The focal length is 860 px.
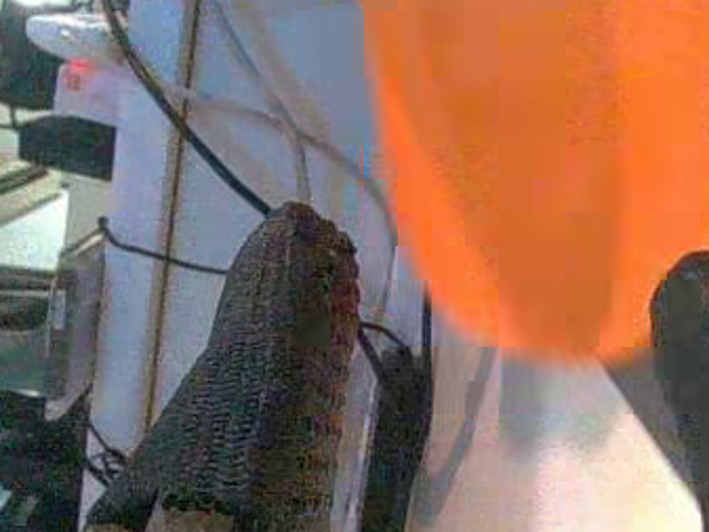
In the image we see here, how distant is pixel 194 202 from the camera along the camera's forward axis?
60.8 centimetres

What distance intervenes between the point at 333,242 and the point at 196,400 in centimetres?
3.2

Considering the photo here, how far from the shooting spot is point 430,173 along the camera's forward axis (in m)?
0.29

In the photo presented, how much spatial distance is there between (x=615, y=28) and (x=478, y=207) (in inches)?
3.55

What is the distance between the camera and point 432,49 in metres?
0.29

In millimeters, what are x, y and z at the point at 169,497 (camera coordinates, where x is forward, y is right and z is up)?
(66, -14, -18)

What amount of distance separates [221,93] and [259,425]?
545 mm

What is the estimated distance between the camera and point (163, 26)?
57.4 cm

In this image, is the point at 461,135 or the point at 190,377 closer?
the point at 190,377

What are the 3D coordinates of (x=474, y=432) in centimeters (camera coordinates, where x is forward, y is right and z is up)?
(41.5, 6.0, -8.3)

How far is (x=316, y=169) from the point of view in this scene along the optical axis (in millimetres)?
606

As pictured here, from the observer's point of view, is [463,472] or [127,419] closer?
[463,472]

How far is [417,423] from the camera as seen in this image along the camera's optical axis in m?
0.58

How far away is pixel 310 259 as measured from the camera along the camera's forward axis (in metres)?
0.09

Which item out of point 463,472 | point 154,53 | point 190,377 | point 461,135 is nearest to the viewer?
point 190,377

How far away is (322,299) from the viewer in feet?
0.29

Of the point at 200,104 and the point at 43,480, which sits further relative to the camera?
the point at 43,480

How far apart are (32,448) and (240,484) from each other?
73.1 cm

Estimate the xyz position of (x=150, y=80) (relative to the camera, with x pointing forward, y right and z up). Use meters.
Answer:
(0.561, -0.132, 0.120)

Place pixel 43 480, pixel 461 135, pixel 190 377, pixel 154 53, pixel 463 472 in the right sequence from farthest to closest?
pixel 43 480
pixel 154 53
pixel 463 472
pixel 461 135
pixel 190 377

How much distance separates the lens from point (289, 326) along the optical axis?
81 mm

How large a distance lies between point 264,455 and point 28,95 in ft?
2.16
